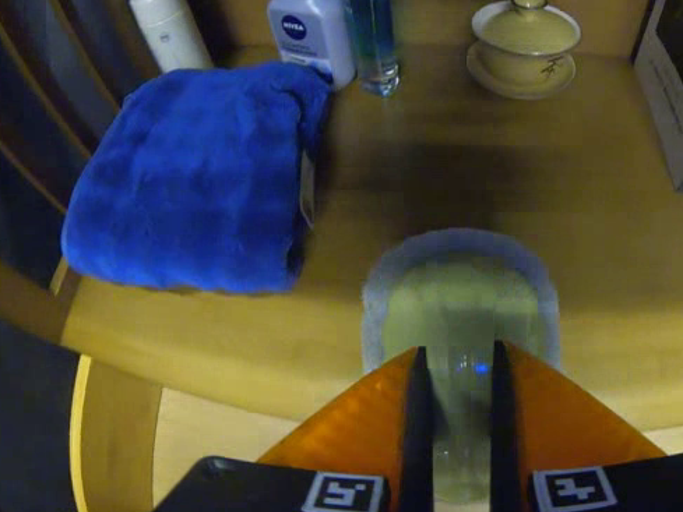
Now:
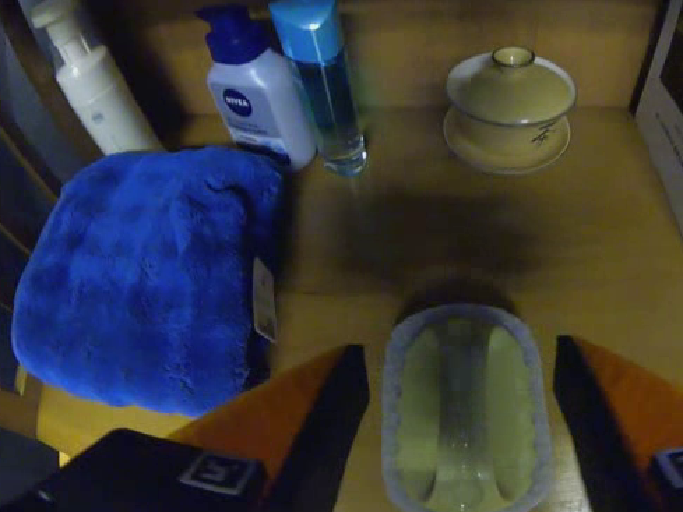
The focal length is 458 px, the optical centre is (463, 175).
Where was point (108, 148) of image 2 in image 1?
[168, 66]
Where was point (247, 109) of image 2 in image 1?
[302, 33]
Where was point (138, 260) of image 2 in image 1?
[201, 150]
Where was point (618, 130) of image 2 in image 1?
[619, 76]
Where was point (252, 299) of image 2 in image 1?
[299, 185]
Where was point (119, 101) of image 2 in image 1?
[184, 25]
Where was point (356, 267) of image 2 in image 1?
[386, 169]
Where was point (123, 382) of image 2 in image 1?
[174, 257]
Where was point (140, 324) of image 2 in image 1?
[199, 200]
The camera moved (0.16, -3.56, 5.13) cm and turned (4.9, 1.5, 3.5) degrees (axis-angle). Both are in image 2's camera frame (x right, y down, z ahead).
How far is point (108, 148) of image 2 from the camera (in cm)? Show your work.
Match in image 1: (168, 66)
Lens distortion: too large to triangulate
Estimated depth ≈ 24.8 cm
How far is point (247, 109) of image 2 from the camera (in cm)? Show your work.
Match in image 1: (302, 33)
Lens distortion: too large to triangulate
Estimated depth ≈ 25.6 cm
